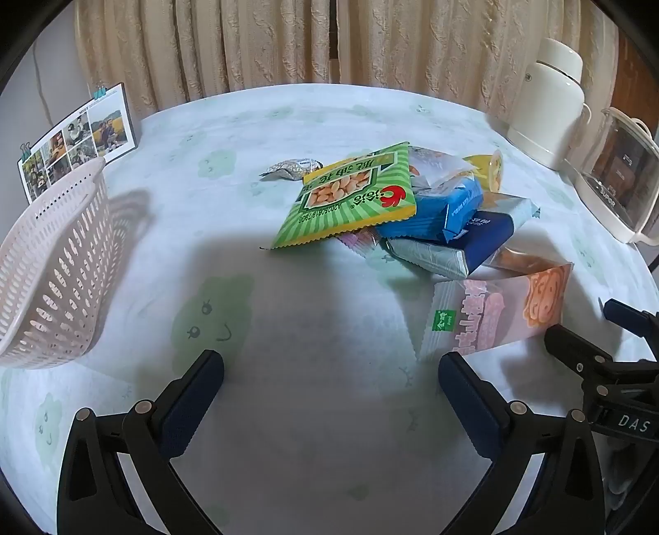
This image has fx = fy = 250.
**the spot at (172, 290) further than 9.1 inches from cam**
No.

**the spot at (188, 242) further than 20 inches from cam**
No.

**the spot at (461, 322) further than 6 inches from cam**
No.

**the spot at (388, 461) further than 5 inches from cam**
No.

